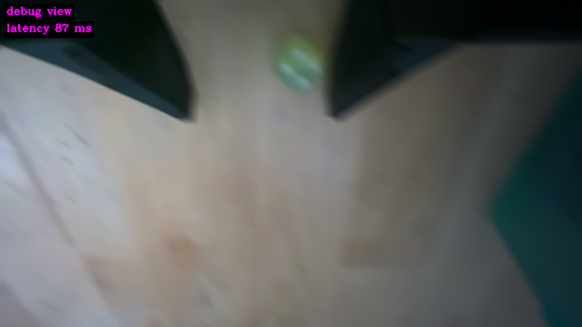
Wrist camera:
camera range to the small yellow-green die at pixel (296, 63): 4 inches
